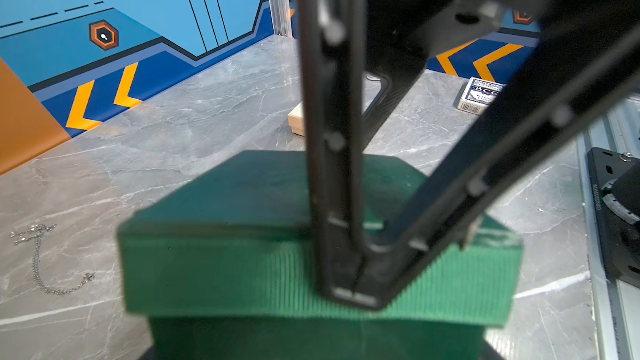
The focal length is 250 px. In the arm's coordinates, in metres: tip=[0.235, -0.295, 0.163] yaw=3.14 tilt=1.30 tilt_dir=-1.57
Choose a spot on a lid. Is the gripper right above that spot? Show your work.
Lid: at (244, 273)
Going straight down, the gripper lands at: (321, 301)
Gap right in the picture ≈ -0.016 m
Gap up in the picture ≈ -0.013 m, after correcting for the viewing angle (in raw pixels, the point is above the landing spot)
Picture right, in the arm's axes = (cos(yaw), sin(yaw)) = (cos(3.14), sin(3.14)) = (-1.000, 0.002)
Picture up, in the arm's axes = (-sin(yaw), cos(yaw)) = (-0.002, -1.000)
Move = gap right × picture right + gap up × picture up = -0.016 × (-1.000, 0.002) + (-0.013) × (-0.002, -1.000) = (0.016, 0.013) m
Target = tip + move = (0.235, -0.295) + (0.016, 0.013) = (0.251, -0.282) m
Distance to move = √(0.016² + 0.013²) = 0.021 m
Lined up (within 0.02 m)? 0.021 ≥ 0.02, so no
